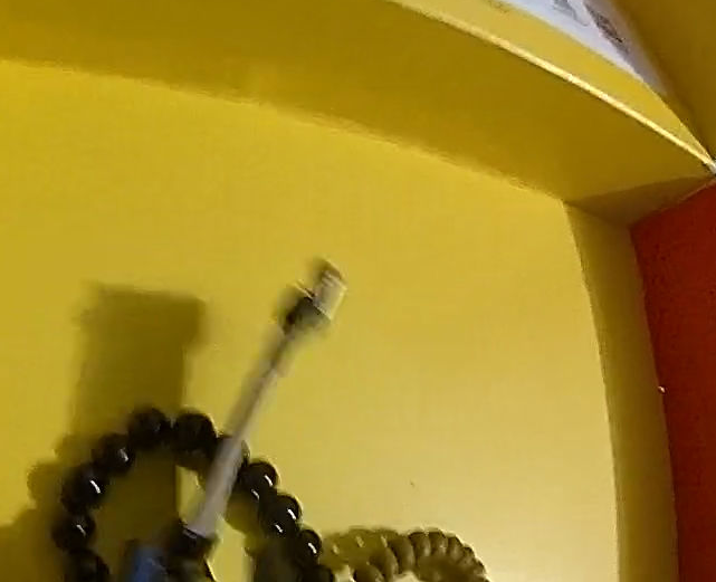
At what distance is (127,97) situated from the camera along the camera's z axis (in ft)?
0.59

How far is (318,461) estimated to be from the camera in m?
0.17

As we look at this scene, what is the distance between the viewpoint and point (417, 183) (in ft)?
0.73

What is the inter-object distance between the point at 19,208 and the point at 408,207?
115 mm

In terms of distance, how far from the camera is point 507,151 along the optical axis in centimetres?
23.4

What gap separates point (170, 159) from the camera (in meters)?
0.18

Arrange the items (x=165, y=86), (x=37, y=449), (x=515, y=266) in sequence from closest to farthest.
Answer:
1. (x=37, y=449)
2. (x=165, y=86)
3. (x=515, y=266)

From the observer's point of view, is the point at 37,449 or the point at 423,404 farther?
the point at 423,404

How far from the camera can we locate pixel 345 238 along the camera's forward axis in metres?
0.20

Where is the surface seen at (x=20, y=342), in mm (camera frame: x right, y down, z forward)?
(-75, 10, 141)

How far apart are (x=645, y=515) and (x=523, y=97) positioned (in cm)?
14.8

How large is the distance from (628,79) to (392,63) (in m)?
0.10

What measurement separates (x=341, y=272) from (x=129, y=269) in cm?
5.9

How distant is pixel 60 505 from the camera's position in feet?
0.43

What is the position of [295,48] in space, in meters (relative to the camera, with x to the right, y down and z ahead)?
(-0.015, -0.067, 0.183)

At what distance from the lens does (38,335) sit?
0.14 meters

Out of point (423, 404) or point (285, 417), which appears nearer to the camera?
point (285, 417)

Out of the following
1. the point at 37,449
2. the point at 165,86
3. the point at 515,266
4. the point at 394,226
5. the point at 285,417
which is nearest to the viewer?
the point at 37,449

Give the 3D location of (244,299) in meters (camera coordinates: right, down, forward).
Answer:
(-0.029, 0.002, 0.173)

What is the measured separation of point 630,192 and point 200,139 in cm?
16.9

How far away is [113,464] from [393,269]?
0.328 feet

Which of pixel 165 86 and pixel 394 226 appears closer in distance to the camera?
pixel 165 86

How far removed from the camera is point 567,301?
241mm
